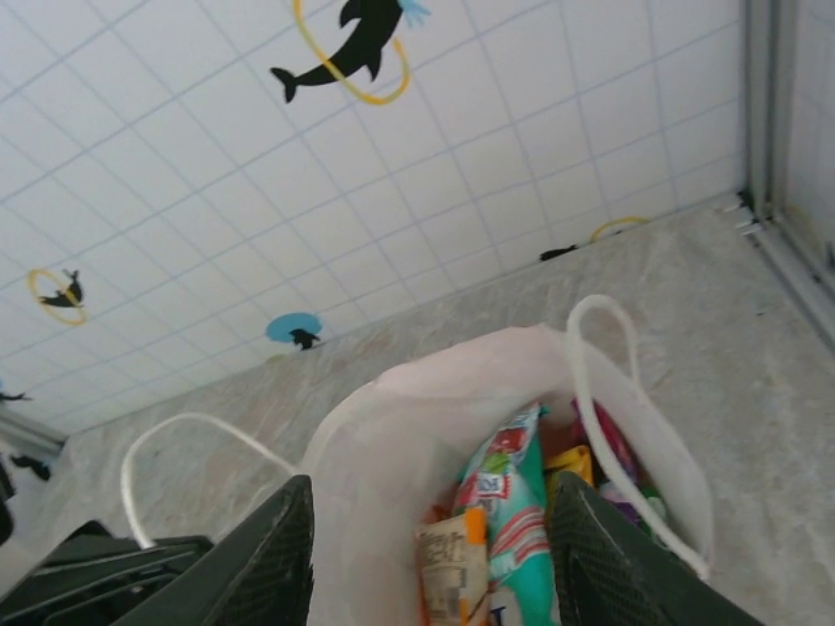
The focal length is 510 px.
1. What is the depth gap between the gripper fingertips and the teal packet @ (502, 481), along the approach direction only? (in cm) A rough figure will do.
~15 centimeters
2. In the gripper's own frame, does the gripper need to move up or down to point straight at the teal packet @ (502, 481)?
down
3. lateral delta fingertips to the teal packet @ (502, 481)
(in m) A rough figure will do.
right by 0.04 meters
